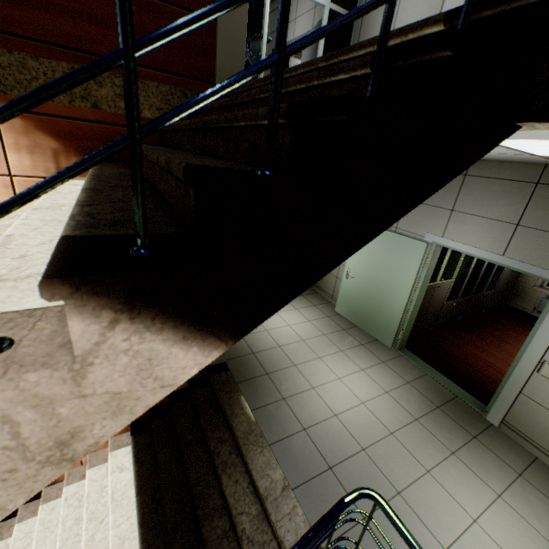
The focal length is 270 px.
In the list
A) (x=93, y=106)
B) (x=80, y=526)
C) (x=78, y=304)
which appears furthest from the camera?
(x=80, y=526)

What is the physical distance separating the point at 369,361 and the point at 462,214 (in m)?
2.69

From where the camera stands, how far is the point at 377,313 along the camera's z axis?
17.1 feet

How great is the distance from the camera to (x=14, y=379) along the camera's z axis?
0.47 metres

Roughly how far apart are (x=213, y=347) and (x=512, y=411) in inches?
184

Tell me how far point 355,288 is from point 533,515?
3.64 metres

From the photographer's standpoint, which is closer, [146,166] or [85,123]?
[146,166]

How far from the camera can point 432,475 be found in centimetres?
304

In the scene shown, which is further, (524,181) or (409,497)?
(524,181)

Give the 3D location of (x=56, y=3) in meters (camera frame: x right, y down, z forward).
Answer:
(-1.64, -2.03, 2.06)

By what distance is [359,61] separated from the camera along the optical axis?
0.84m

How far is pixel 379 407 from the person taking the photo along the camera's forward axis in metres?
3.83

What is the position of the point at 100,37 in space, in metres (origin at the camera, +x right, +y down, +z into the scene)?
(-1.42, -1.94, 2.24)

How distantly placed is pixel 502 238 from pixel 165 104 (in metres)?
4.21

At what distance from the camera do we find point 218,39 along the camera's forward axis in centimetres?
260

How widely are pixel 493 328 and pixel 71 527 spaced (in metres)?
8.21

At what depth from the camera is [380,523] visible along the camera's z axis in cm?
257

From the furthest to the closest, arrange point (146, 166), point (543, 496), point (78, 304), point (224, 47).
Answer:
1. point (543, 496)
2. point (224, 47)
3. point (146, 166)
4. point (78, 304)

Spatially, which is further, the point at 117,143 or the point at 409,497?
the point at 409,497

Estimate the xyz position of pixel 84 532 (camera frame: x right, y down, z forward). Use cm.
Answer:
(-212, 287, 306)

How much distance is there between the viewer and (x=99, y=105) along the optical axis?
238cm

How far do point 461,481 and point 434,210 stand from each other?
350 cm

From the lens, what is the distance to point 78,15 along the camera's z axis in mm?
2137
